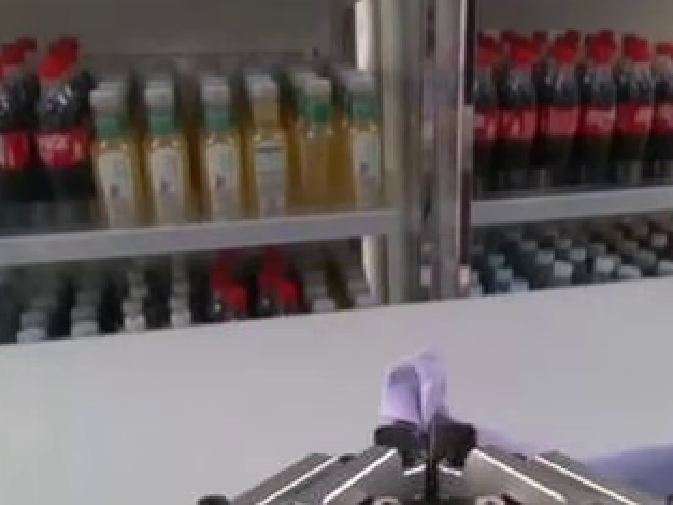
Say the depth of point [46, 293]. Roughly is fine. 120 cm.
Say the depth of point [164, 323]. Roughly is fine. 110 cm.
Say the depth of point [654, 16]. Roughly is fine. 148 cm.
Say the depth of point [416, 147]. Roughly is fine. 101 cm.
